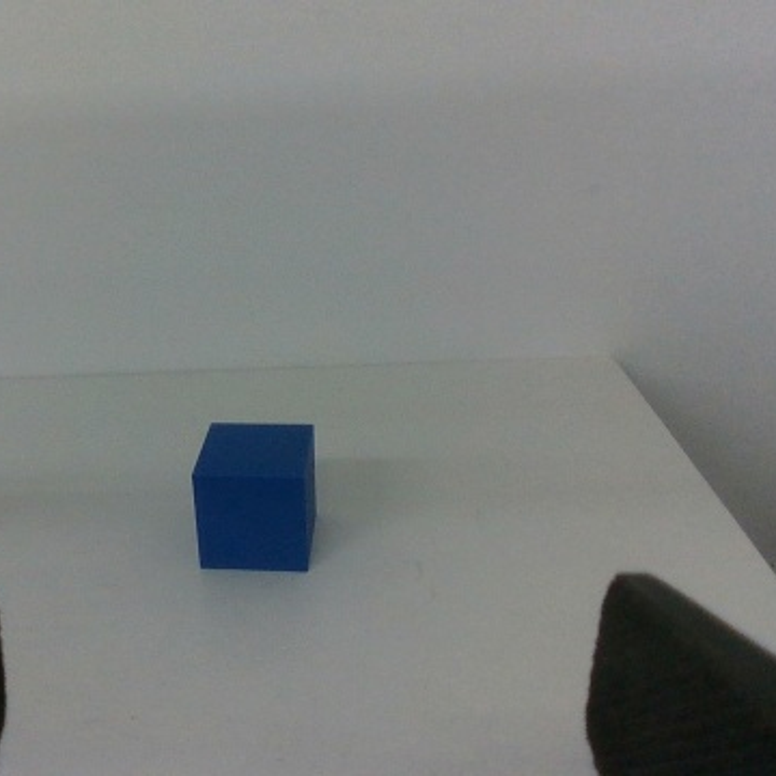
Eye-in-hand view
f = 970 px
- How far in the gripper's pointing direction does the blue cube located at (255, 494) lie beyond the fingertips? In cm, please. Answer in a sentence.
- The remaining forward travel before the fingers are even with the blue cube located at (255, 494) is 28.1 centimetres.
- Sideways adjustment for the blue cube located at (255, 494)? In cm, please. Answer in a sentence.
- Laterally, the blue cube located at (255, 494) lies away from the gripper tips by 0.4 centimetres left.
